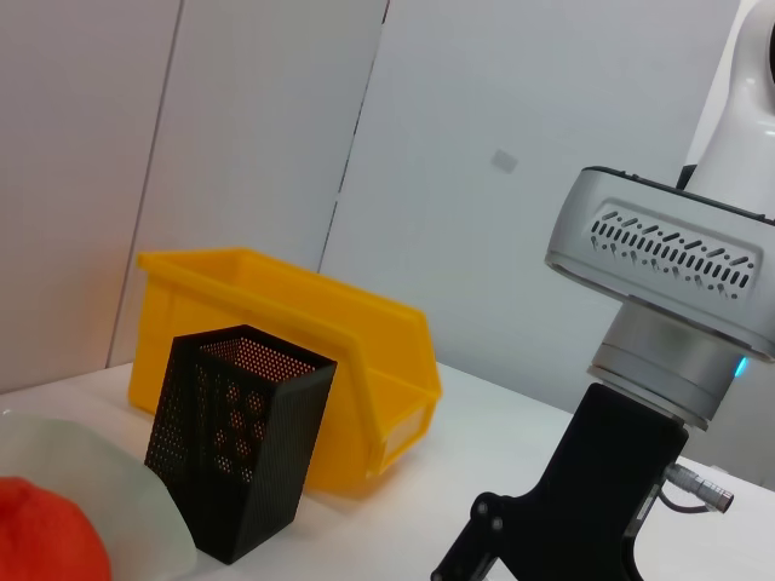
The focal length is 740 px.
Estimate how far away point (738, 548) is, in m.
0.62
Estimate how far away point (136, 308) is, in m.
0.64
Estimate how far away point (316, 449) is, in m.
0.51
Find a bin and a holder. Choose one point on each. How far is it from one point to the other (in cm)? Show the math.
Bin: pixel (365, 364), depth ≈ 48.8 cm
Holder: pixel (236, 442), depth ≈ 40.0 cm
Difference in the image plane ≈ 7.5 cm
Depth difference = 48.8 - 40.0 = 8.8 cm
Straight-line distance = √(difference in the image plane² + depth difference²) = √(7.5² + 8.8²) = 11.6 cm
